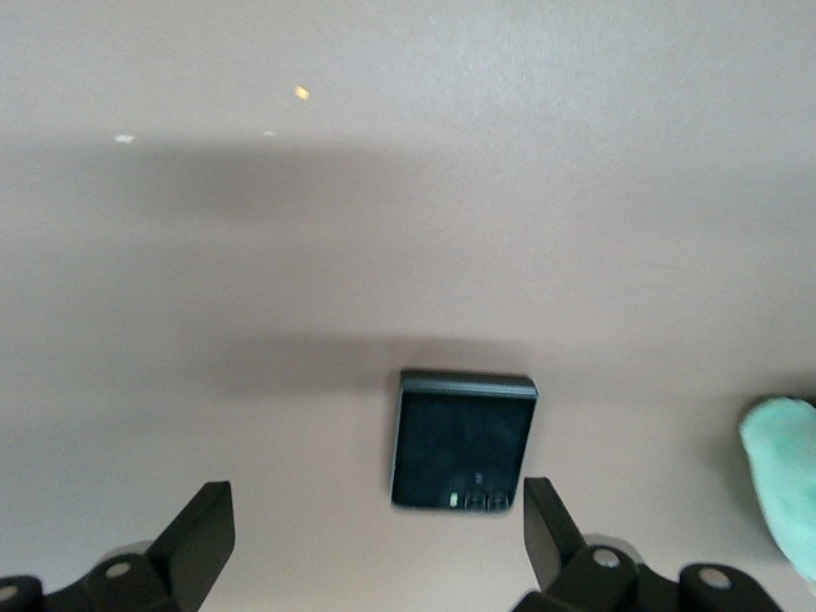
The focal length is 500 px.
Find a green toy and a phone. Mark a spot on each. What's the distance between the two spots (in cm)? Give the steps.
Green toy: at (783, 478), depth ≈ 24.8 cm
Phone: at (463, 440), depth ≈ 26.3 cm
Gap in the image plane ≈ 16.2 cm
Depth gap = 26.3 − 24.8 = 1.5 cm
Total distance = √(gap in the image plane² + depth gap²) = √(16.2² + 1.5²) = 16.3 cm
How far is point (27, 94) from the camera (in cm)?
20.6
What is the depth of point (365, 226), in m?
0.23
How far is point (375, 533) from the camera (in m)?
0.30
